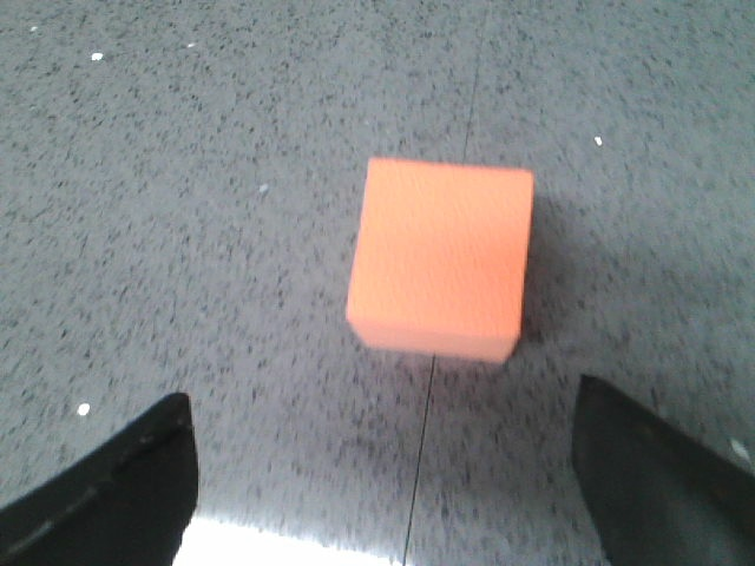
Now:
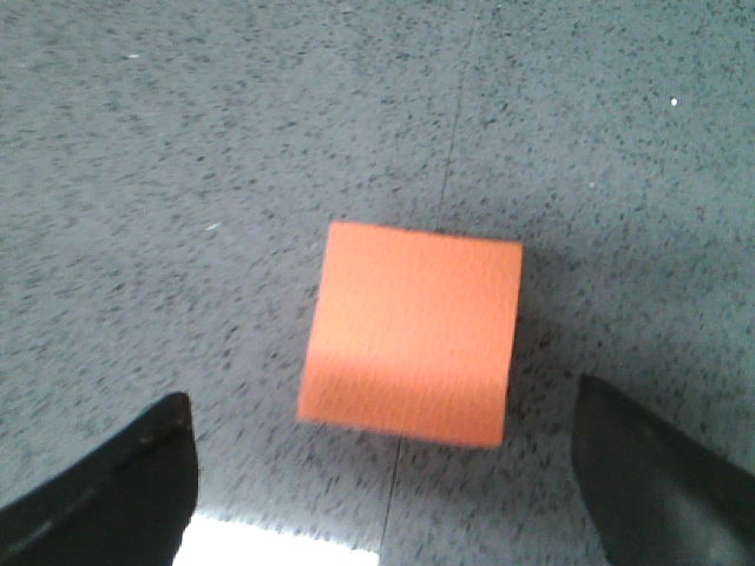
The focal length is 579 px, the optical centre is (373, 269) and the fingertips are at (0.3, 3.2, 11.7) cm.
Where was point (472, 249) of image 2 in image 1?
[489, 177]
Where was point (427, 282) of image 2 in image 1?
[452, 209]
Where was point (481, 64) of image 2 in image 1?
[496, 39]
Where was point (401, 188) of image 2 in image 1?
[427, 148]
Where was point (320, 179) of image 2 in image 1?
[356, 143]
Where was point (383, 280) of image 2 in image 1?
[414, 204]
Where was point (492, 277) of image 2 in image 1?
[507, 203]
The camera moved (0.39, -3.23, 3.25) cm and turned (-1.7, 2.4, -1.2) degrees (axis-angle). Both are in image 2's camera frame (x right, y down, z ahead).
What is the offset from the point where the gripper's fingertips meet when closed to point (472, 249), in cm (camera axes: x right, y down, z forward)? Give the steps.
Same point in image 1: (489, 177)
Lens distortion: small
Corrected for the turn = (489, 177) rotated by (1.7, -2.4, 1.2) degrees = (467, 162)
Parallax in y = 162 - 249 = -87 px
Pixels from centre = 162 - 269 = -107 px
Depth = (focal length · move down - pixels from centre · move ahead) / parallax = (579 · (-3.23) - (-107) · 3.25) / (-87) = (-1870.17 - (-347.75)) / (-87) = -1522.42 / (-87) = 17.5 cm
Right of the camera = (x - centre x) · depth / focal length = (472 - 373) · 17.5 / 579 = 3.0 cm
Down from the camera = (y - centre y) · depth / focal length = (249 - 269) · 17.5 / 579 = -0.6 cm
Offset = (right, down, depth) - fingertips = (3.0, -0.6, 17.5) - (0.3, 3.2, 11.7) = (2.7, -3.8, 5.8) cm
Would the fingertips close on that exact spot? no
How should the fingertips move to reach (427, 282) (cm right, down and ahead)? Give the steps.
Same point in image 1: (452, 209)
Lens distortion: small
Corrected for the turn = (452, 209) rotated by (1.7, -2.4, 1.2) degrees = (429, 193)
Parallax in y = 193 - 282 = -89 px
Pixels from centre = 193 - 269 = -76 px
Depth = (focal length · move down - pixels from centre · move ahead) / parallax = (579 · (-3.23) - (-76) · 3.25) / (-89) = (-1870.17 - (-247)) / (-89) = -1623.17 / (-89) = 18.2 cm
Right of the camera = (x - centre x) · depth / focal length = (427 - 373) · 18.2 / 579 = 1.7 cm
Down from the camera = (y - centre y) · depth / focal length = (282 - 269) · 18.2 / 579 = 0.4 cm
Offset = (right, down, depth) - fingertips = (1.7, 0.4, 18.2) - (0.3, 3.2, 11.7) = (1.4, -2.8, 6.5) cm
Would the fingertips close on that exact spot? no
